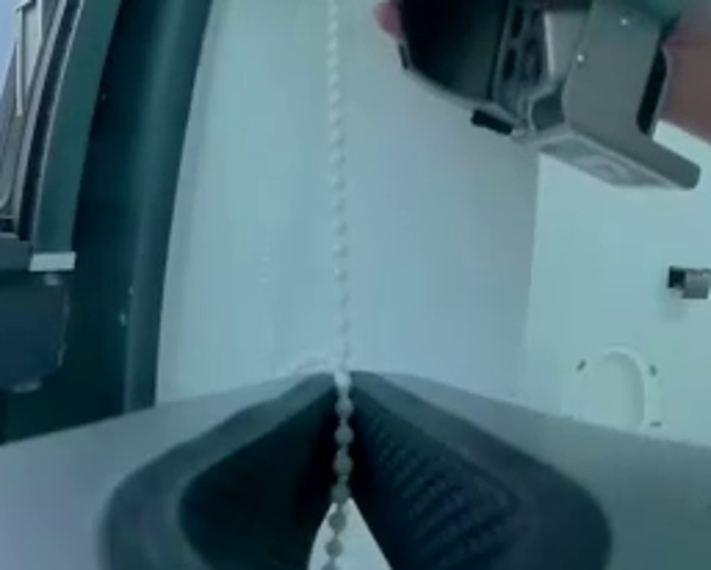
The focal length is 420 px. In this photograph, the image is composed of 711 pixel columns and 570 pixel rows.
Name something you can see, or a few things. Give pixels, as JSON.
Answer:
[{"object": "beads", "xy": [341, 275]}]

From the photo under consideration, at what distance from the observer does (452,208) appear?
0.23m

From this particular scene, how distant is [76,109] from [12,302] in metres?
0.12

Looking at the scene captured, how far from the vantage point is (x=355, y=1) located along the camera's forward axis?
0.23m

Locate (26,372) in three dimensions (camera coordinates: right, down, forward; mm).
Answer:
(-201, 65, 224)

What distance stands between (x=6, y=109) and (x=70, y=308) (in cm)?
16.6

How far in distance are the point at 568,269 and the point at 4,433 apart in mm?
1874

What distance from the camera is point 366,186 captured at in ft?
0.79

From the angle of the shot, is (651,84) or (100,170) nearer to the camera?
(651,84)

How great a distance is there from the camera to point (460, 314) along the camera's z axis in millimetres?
238

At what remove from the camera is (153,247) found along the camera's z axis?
9.92 inches

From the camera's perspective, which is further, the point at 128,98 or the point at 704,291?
the point at 704,291

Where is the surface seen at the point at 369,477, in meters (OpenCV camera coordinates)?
(0.004, 0.051, 0.110)

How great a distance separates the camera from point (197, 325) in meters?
0.27

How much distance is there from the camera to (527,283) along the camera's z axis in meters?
0.23

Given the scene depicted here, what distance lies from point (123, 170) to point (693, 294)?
2.14 meters

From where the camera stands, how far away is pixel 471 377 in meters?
0.24

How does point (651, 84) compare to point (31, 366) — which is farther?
point (31, 366)
